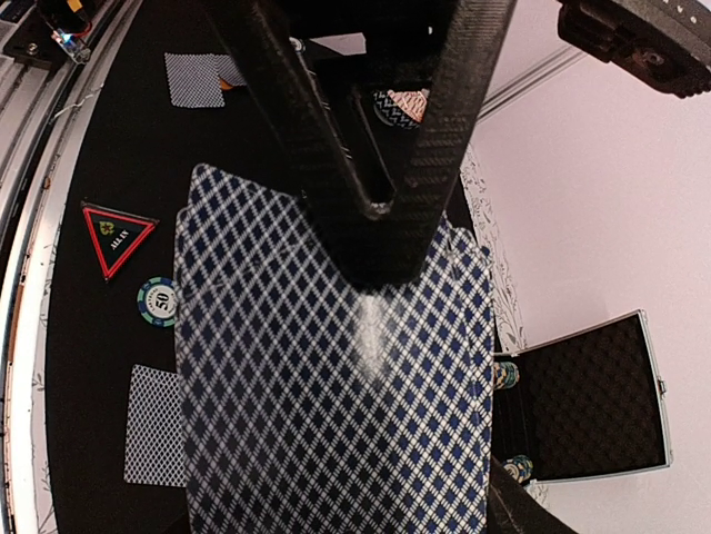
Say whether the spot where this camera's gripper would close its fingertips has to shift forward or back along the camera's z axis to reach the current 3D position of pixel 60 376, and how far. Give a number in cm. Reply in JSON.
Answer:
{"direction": "forward", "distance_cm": 10.0}

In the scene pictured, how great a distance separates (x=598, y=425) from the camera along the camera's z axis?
399 millimetres

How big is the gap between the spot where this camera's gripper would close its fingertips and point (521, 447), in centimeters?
48.6

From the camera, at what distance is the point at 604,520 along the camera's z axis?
437 millimetres

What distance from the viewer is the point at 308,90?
64 mm

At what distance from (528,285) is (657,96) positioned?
0.44 metres

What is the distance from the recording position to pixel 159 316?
0.26m

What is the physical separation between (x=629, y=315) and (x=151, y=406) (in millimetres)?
515

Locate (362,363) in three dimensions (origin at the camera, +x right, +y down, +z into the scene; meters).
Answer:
(0.001, 0.018, 0.068)

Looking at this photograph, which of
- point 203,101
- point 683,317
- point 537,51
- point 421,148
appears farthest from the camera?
point 537,51

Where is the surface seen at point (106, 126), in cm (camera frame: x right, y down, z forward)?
(-22.7, -12.5, 27.3)

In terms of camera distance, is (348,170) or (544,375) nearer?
(348,170)

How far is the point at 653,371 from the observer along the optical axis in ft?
1.15

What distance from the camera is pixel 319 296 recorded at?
0.225 feet

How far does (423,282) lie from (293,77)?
0.05m

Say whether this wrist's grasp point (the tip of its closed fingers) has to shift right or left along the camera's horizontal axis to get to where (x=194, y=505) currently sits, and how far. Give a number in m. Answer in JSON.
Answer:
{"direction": "left", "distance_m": 0.027}

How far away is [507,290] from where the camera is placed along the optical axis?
657 millimetres

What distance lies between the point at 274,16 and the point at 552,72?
82.0 cm

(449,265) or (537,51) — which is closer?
(449,265)

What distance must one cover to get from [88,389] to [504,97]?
0.87 meters

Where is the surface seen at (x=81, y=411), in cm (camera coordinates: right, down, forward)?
(-18.6, 9.8, 19.5)

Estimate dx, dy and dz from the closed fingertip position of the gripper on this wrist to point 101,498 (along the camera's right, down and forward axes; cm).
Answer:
(-17.2, 10.3, 8.5)

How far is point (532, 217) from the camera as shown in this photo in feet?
2.21

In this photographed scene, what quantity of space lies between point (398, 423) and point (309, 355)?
2.1cm

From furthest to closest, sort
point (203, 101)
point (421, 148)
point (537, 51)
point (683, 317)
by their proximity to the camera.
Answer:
point (537, 51), point (683, 317), point (203, 101), point (421, 148)

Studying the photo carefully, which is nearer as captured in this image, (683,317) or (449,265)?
(449,265)

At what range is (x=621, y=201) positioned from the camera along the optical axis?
1.751 ft
